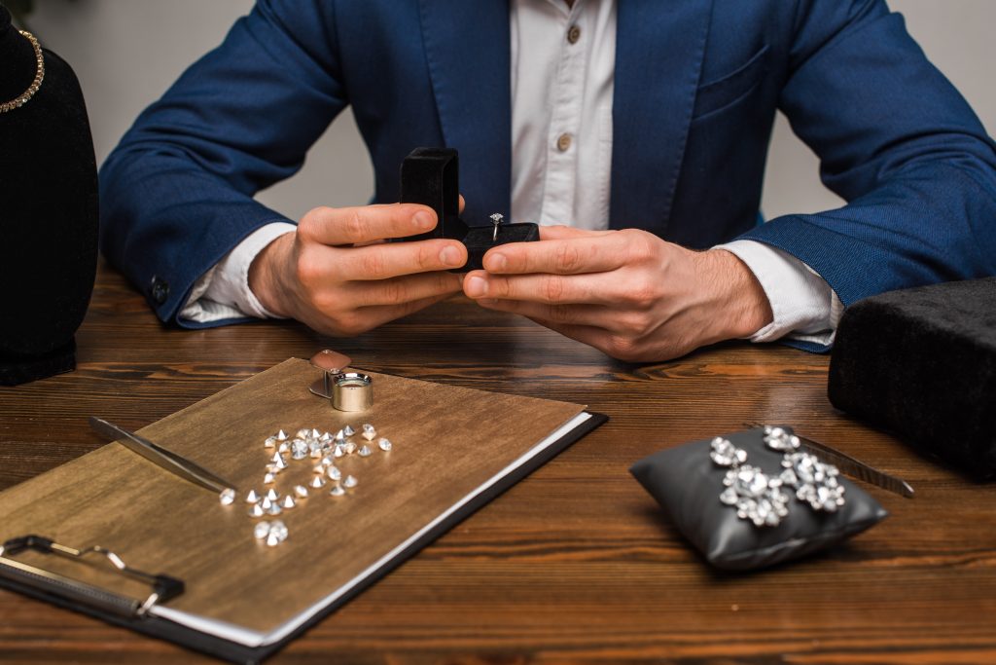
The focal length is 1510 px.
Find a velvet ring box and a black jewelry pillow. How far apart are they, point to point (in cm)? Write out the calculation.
Velvet ring box: at (445, 202), depth: about 85.1 cm
Black jewelry pillow: at (737, 534), depth: about 62.8 cm
Difference across the image: about 20.4 cm
Depth difference = 85.1 - 62.8 = 22.3 cm
Total distance = sqrt(difference across the image^2 + depth difference^2) = sqrt(20.4^2 + 22.3^2) = 30.2 cm
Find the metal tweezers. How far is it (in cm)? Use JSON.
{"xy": [855, 466], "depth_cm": 72.8}
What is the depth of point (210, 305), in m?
0.98
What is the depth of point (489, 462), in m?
0.71
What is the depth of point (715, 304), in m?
0.89
